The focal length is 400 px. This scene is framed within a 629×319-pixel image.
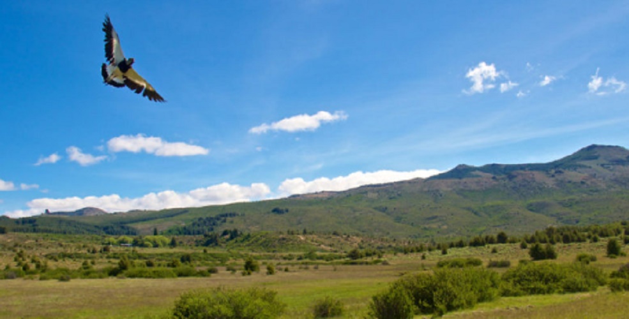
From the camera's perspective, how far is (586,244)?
64000 mm

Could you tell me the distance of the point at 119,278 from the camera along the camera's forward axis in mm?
57625

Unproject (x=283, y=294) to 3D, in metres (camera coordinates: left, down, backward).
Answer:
(2.95, 13.01, -38.50)

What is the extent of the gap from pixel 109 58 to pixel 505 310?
778 inches

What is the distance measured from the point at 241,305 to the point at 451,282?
461 inches

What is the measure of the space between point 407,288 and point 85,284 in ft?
140

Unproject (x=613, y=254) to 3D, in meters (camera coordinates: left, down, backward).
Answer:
(-36.65, 11.71, -49.00)

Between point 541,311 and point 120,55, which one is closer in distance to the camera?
point 120,55

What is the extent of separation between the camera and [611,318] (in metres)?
15.1

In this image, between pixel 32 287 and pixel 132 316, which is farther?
pixel 32 287

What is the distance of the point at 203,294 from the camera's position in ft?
52.6

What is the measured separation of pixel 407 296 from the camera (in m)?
19.0

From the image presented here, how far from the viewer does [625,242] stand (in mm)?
60750

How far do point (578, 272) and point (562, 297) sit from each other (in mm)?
6170

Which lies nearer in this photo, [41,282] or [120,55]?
[120,55]

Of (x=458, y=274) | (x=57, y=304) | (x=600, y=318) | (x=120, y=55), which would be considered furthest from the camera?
(x=57, y=304)

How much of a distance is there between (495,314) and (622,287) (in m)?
11.4

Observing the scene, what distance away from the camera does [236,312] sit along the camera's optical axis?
1581 cm

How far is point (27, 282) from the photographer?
48156 mm

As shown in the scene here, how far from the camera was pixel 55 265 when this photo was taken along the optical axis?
7256cm

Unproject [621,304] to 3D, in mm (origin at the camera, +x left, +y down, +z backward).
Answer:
(-14061, 6665, -18328)

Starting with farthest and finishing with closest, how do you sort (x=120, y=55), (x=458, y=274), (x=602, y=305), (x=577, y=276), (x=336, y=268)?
(x=336, y=268), (x=577, y=276), (x=458, y=274), (x=602, y=305), (x=120, y=55)

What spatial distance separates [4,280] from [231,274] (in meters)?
30.5
